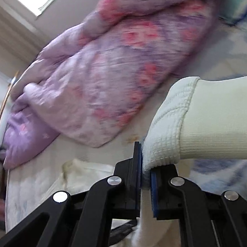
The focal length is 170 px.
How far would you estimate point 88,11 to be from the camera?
2289 millimetres

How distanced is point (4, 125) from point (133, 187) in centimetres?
254.4

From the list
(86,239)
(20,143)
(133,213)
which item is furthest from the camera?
(20,143)

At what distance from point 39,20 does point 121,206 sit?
307.3cm

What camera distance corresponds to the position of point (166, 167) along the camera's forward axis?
0.318 ft

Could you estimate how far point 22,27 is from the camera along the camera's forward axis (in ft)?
7.01

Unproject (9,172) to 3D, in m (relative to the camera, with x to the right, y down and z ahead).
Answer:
(-0.826, 0.373, 1.021)

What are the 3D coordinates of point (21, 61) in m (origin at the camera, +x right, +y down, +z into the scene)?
(-1.864, -1.044, 2.575)

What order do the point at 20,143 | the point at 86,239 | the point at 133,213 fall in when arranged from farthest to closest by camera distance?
the point at 20,143
the point at 133,213
the point at 86,239

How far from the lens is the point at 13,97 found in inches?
49.44

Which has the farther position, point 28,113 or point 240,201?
point 28,113

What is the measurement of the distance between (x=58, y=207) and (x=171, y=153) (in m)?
0.07

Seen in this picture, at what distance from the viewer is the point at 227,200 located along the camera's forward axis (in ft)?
0.20

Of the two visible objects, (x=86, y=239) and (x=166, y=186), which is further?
(x=166, y=186)

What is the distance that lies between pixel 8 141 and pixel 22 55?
2185 millimetres

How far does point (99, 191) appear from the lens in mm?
75

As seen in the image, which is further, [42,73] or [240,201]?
[42,73]

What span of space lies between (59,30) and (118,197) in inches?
118.96

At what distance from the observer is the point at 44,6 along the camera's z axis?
211.0 centimetres

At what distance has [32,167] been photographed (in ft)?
2.85

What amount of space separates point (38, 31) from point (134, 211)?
310.7cm

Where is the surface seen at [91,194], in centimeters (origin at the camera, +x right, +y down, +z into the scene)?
(-1.5, 3.2, 7.3)

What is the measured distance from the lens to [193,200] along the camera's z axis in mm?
66
